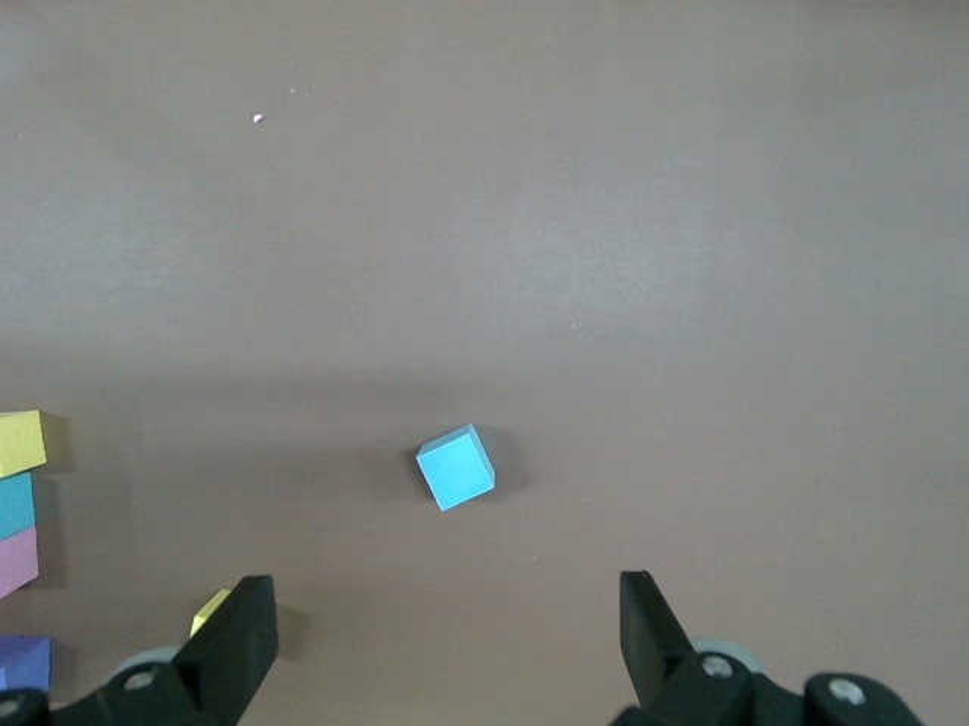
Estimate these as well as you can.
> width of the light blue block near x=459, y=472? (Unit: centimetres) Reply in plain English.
The light blue block near x=459, y=472: about 6.5 centimetres.
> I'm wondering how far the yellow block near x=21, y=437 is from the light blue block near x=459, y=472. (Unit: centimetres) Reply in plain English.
My estimate is 47.0 centimetres.
